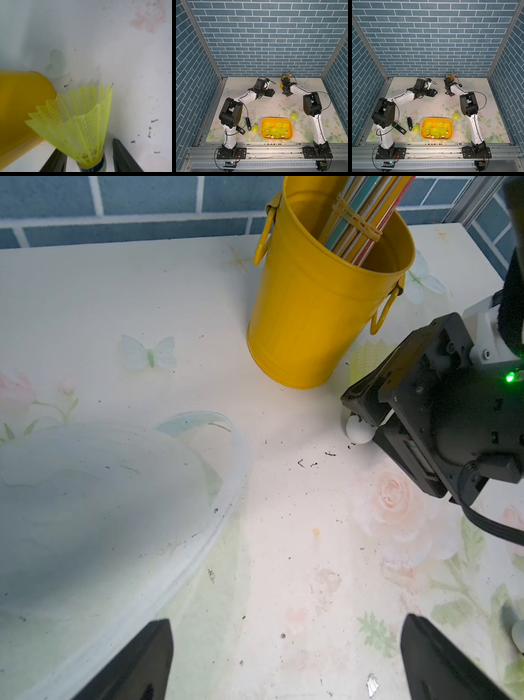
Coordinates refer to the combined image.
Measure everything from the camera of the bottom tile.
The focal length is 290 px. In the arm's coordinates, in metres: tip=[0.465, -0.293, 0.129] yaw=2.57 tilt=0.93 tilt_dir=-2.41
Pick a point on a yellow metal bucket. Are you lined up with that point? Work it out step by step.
Yellow metal bucket: at (312, 312)
Going straight down, the gripper lands at: (228, 608)
Gap right in the image ≈ 0.030 m
Gap up in the image ≈ 0.174 m
Image right, in the arm's axes = (cos(yaw), sin(yaw)) = (cos(2.57), sin(2.57)) = (-0.841, 0.541)
Image up, in the arm's axes = (-sin(yaw), cos(yaw)) = (-0.541, -0.841)
Move = gap right × image right + gap up × image up = 0.030 × (-0.841, 0.541) + 0.174 × (-0.541, -0.841) = (-0.119, -0.130) m
Target = tip + move = (0.465, -0.293) + (-0.119, -0.130) = (0.346, -0.423) m
Length of the move = √((-0.119)² + (-0.130)²) = 0.176 m
Lined up (within 0.02 m)? 0.176 ≥ 0.02, so no
